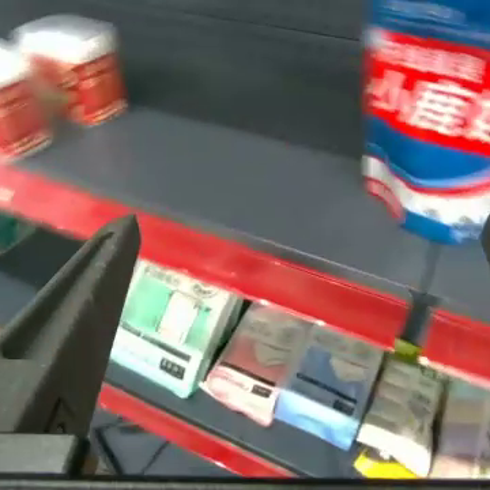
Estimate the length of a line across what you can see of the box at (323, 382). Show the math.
Real size ≈ 11.6 cm
Opposite edges: (294, 369), (367, 402)
Size in the image = √((367 − 294)² + (402 − 369)²) = 80 px
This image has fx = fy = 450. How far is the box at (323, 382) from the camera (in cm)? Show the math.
Distance from the camera = focal length × real size ÷ size in the image = 450 × 11.6 ÷ 80 = 65.2 cm
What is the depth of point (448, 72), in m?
0.266
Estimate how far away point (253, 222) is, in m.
0.341
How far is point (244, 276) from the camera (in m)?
0.334
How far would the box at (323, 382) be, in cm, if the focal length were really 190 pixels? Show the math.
Distance from the camera = focal length × real size ÷ size in the image = 190 × 11.6 ÷ 80 = 27.6 cm
